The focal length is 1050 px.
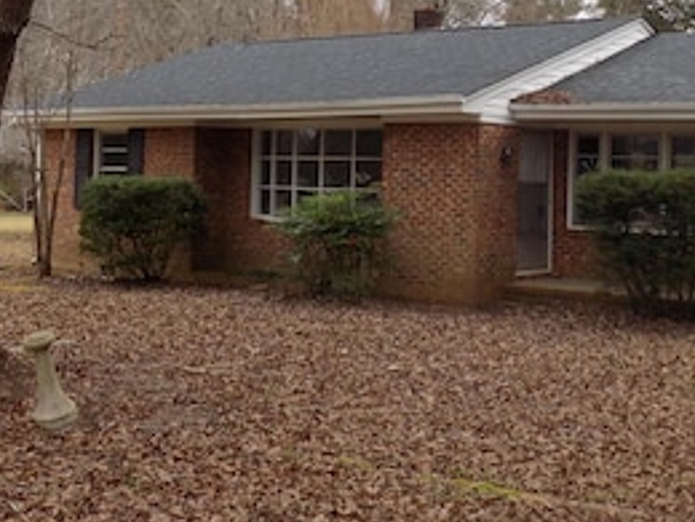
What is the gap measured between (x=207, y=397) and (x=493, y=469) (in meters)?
2.11

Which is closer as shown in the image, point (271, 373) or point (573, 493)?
point (573, 493)

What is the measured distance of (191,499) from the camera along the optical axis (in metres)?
4.73

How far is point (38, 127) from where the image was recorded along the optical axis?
16.1m

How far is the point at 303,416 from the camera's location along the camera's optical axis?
245 inches

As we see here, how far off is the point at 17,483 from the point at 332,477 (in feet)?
4.55

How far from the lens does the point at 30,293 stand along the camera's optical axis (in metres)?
12.7

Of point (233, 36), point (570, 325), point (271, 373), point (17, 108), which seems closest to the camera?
point (271, 373)

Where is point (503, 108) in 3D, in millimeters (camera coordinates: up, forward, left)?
(1736, 11745, -1784)

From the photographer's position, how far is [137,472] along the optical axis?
5111mm

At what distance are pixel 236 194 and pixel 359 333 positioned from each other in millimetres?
5411

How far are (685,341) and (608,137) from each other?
3.70 meters

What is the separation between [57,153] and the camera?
16.6 m

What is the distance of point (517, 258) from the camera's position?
490 inches

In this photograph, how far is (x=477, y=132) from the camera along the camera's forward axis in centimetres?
1149

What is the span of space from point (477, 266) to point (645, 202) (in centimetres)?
210

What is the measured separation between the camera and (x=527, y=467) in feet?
17.4

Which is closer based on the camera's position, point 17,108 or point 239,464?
point 239,464

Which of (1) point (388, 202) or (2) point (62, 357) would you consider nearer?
(2) point (62, 357)

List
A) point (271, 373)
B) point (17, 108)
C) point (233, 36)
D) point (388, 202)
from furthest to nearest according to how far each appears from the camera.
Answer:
point (233, 36), point (17, 108), point (388, 202), point (271, 373)

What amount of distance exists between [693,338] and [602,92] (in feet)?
11.6

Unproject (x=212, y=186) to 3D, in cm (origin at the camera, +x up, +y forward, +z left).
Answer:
(103, 1449, 179)

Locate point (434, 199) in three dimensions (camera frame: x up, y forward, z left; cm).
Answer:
(71, 1192, -100)
